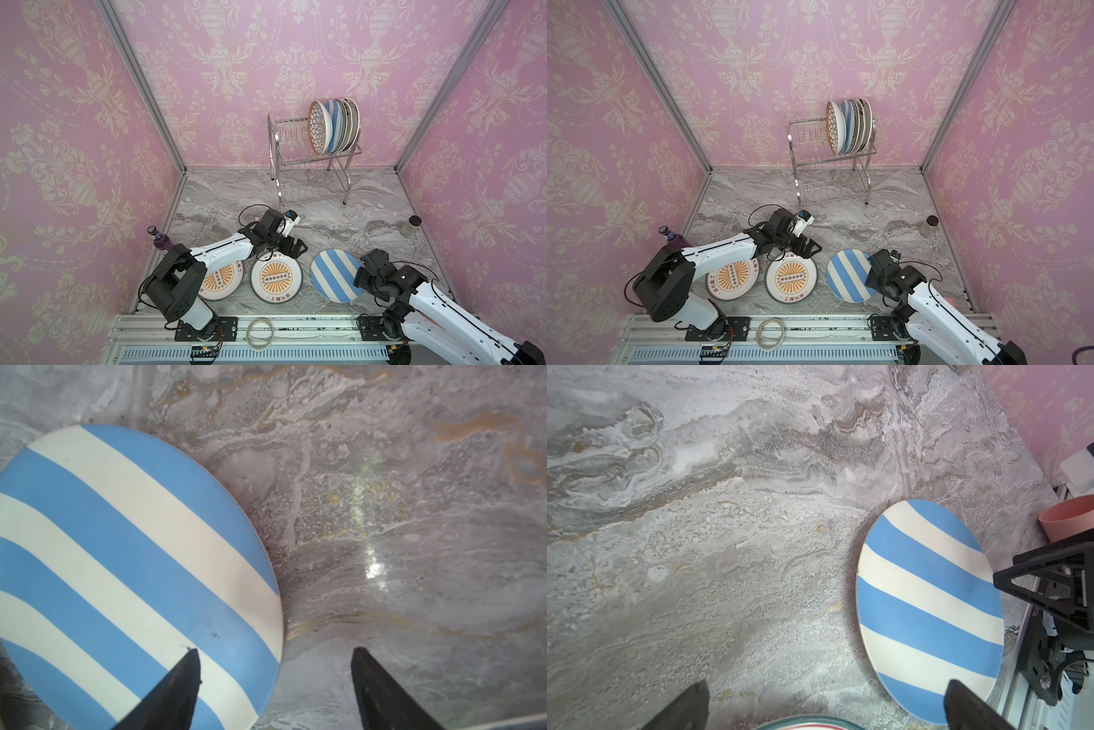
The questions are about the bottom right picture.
Query: To center the gripper on the pink cup located at x=1072, y=521, go left or right?
Result: right
Query: Depth to the pink cup located at x=1072, y=521, please.
Result: 35.0 cm
